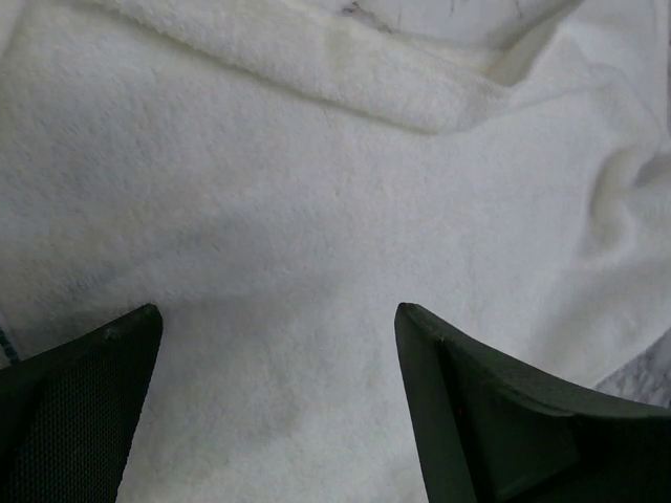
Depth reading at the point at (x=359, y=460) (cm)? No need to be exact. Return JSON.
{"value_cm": 24}
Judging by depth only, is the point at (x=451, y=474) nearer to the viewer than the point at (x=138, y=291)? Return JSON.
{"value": true}
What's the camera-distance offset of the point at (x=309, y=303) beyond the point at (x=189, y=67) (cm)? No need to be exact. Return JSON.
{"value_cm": 5}
